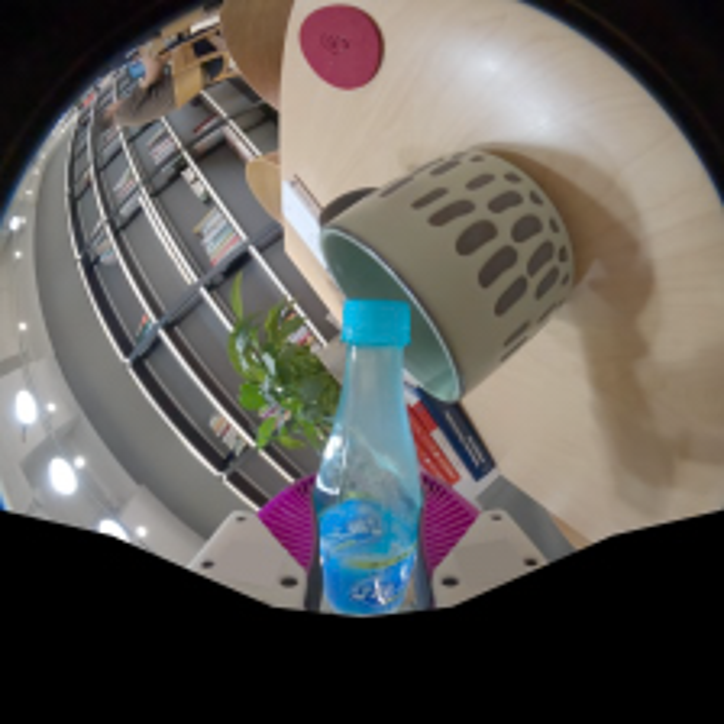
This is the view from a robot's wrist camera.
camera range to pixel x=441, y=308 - 0.08 metres
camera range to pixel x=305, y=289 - 2.00 metres
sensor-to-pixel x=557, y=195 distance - 0.09 metres
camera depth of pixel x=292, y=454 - 2.14 metres
